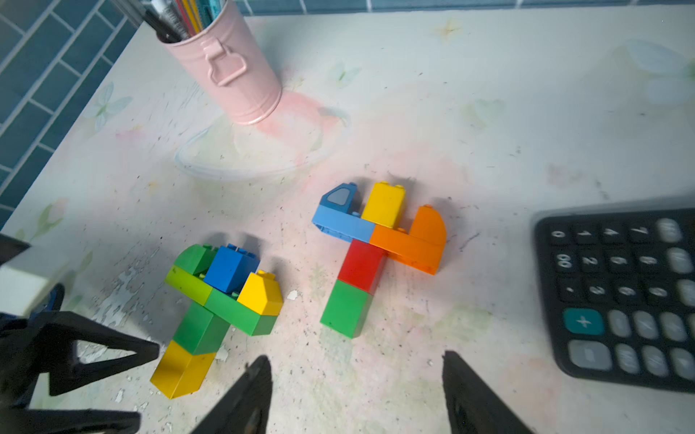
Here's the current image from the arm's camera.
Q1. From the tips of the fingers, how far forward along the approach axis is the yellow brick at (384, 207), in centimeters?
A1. 16.0 cm

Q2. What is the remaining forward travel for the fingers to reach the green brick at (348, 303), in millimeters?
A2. 103 mm

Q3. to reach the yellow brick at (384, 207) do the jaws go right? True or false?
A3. True

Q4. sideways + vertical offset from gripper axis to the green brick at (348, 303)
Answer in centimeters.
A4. 0.3 cm left, 6.8 cm down

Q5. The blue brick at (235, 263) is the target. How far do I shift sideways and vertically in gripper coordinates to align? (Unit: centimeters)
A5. 12.4 cm left, 6.1 cm down

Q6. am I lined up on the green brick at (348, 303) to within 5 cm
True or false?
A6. False

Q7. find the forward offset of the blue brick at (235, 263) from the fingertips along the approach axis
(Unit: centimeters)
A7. 15.0 cm

